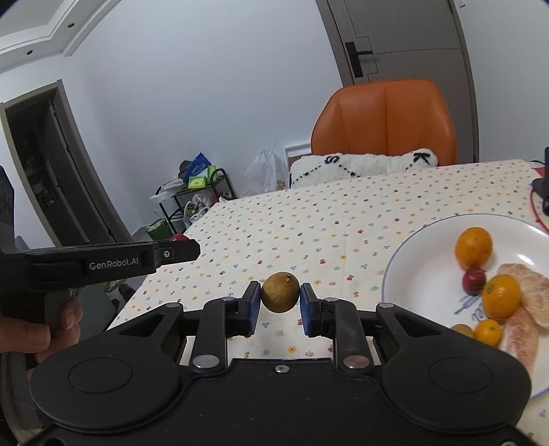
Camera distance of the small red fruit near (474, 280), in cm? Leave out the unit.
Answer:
17.7
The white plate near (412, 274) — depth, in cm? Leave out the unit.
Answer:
21.6
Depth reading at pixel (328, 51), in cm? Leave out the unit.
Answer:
130.1
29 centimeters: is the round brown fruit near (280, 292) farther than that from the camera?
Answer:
No.
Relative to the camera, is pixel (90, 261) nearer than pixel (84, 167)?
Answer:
Yes.
